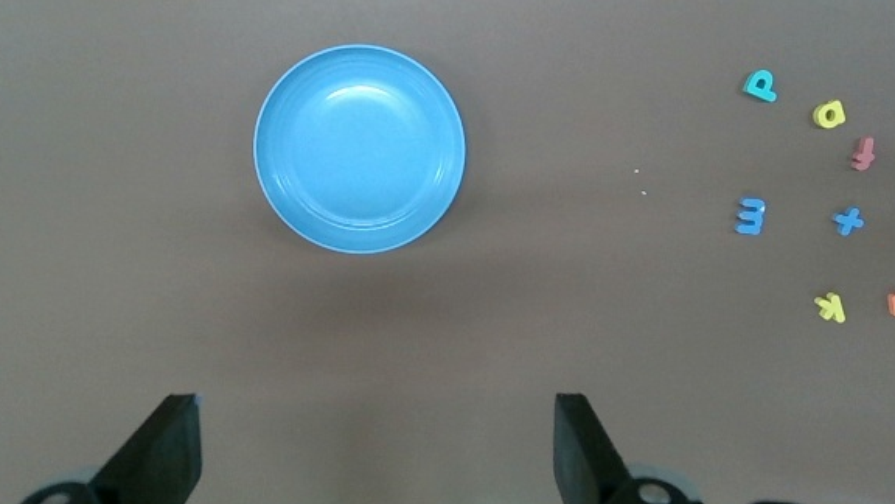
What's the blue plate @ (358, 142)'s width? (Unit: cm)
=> approx. 19.7cm
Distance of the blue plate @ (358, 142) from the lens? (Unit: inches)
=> approx. 22.9in
